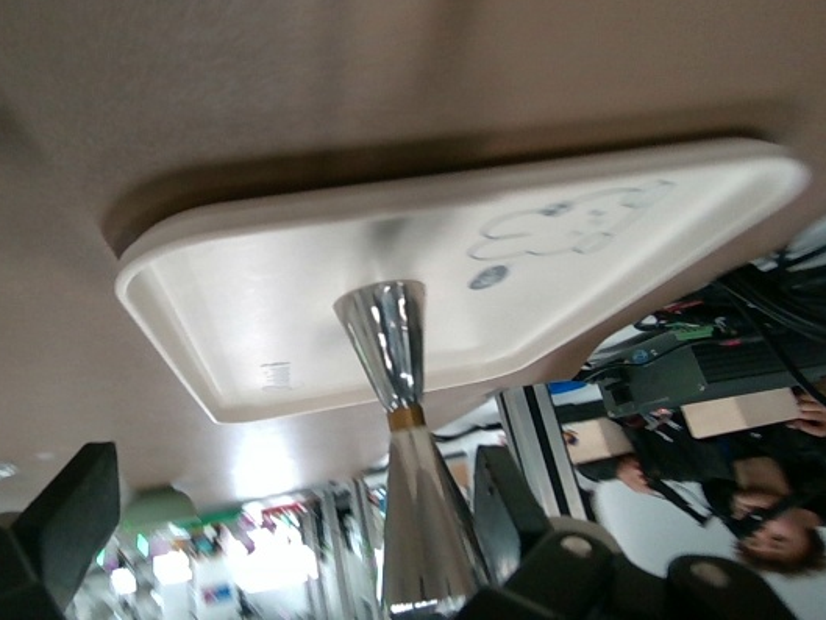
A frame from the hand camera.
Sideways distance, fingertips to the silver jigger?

right: 46 mm

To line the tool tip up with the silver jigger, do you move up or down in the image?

down

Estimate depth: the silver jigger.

212 mm

